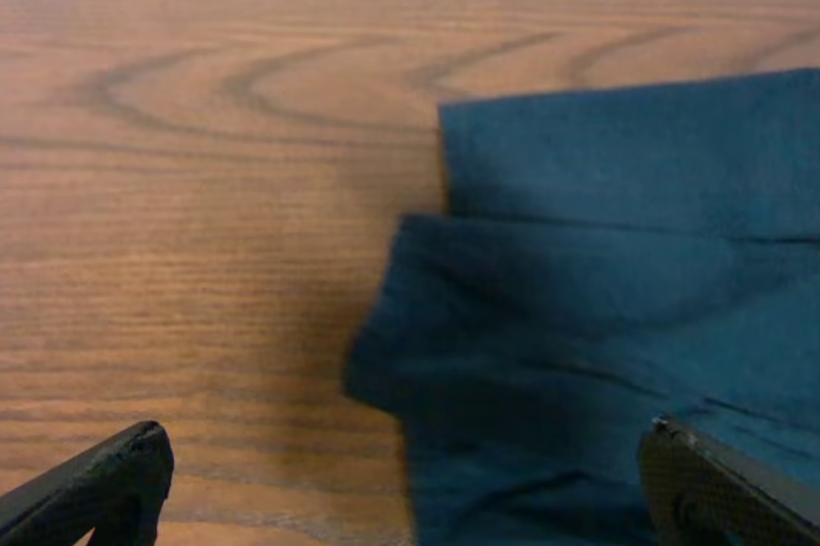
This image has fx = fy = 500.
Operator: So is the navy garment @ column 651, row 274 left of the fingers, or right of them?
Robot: right
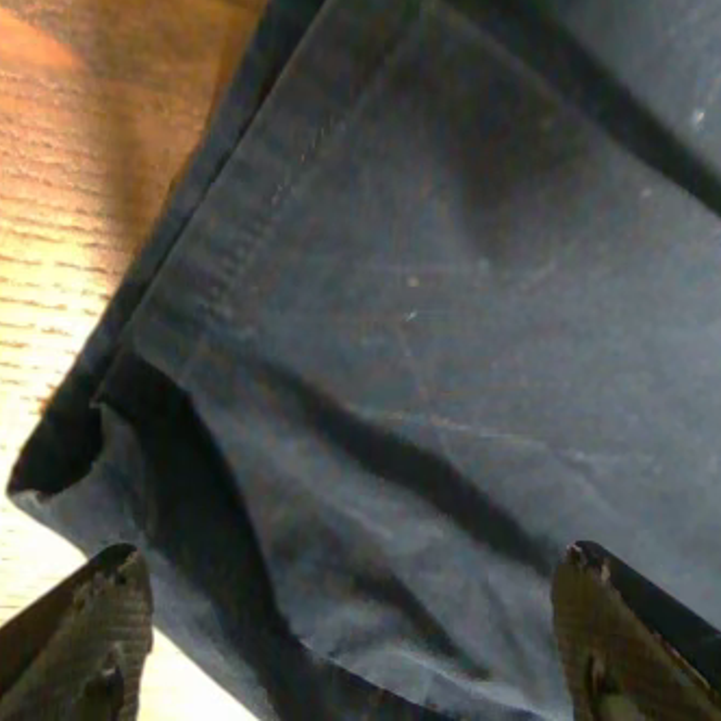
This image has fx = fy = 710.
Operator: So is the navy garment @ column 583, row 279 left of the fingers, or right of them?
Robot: right
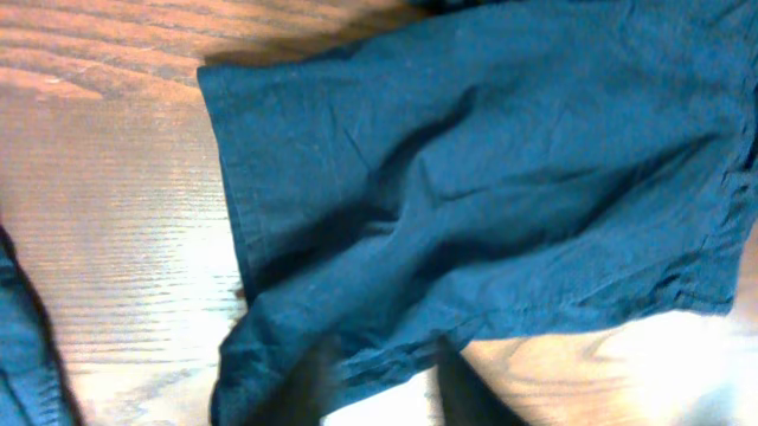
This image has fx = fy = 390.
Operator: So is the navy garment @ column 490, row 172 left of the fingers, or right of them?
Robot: right
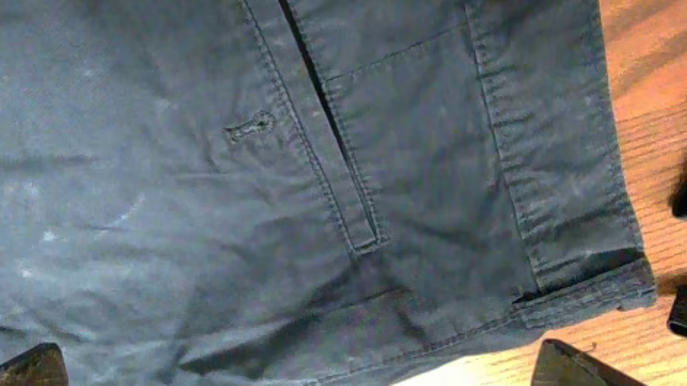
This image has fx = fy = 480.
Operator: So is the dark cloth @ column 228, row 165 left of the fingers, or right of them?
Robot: left
